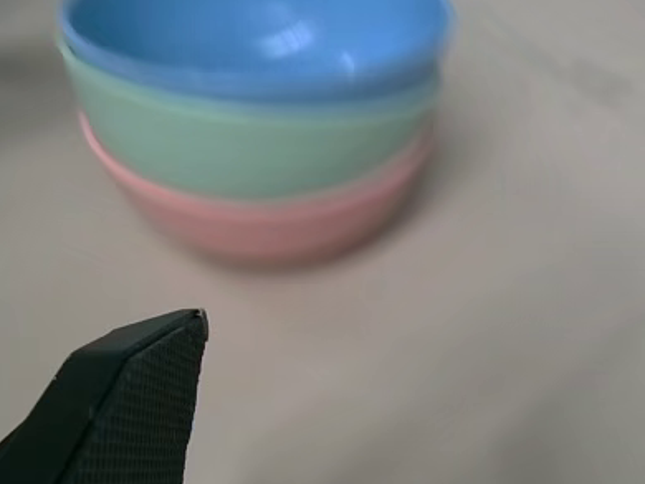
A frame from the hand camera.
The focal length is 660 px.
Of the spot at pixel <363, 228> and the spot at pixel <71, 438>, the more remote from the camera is the spot at pixel <363, 228>.
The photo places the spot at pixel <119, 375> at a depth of 2.9 in.
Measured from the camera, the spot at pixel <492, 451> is 8.0 in away.
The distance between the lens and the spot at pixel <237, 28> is 11.5 in.
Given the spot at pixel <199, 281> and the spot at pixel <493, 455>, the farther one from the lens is the spot at pixel <199, 281>.
